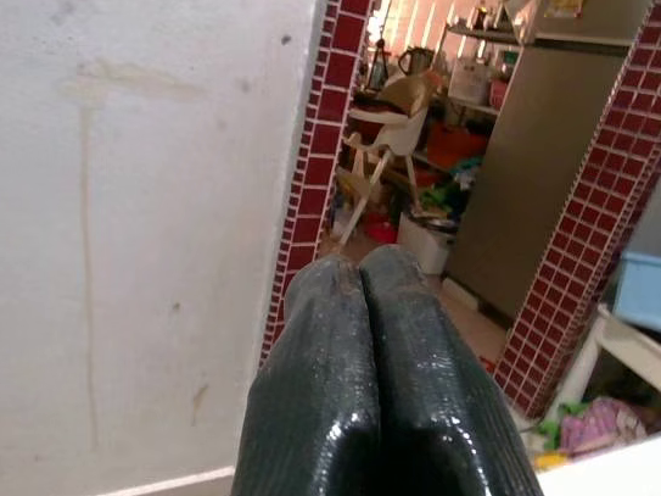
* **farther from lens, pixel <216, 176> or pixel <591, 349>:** pixel <591, 349>
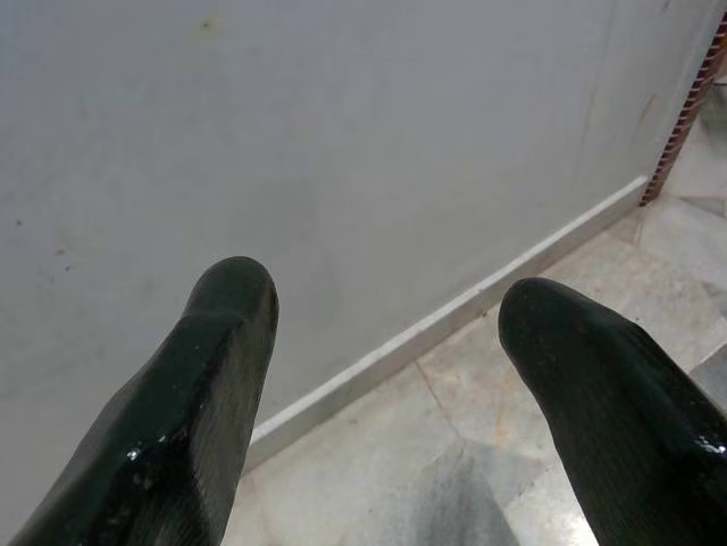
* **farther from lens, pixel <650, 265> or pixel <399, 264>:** pixel <650, 265>
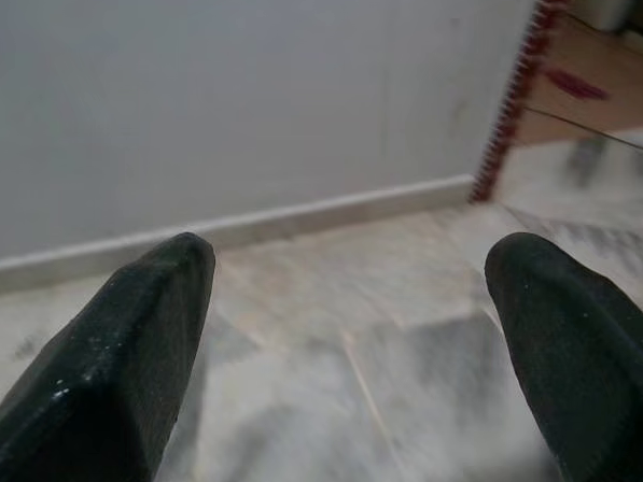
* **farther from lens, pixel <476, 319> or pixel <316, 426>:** pixel <476, 319>
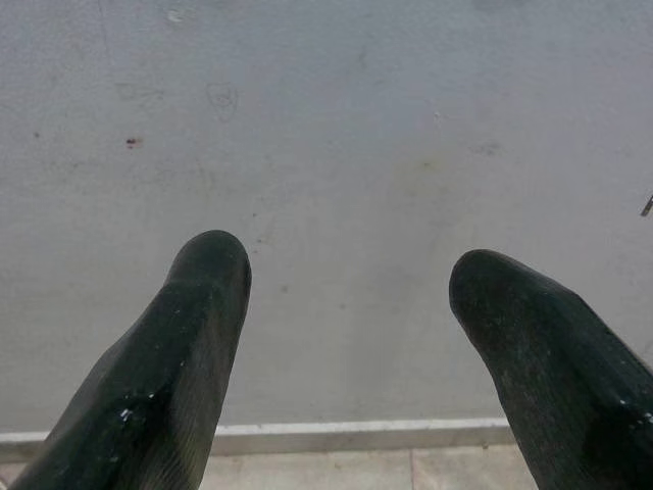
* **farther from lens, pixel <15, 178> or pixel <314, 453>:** pixel <314, 453>
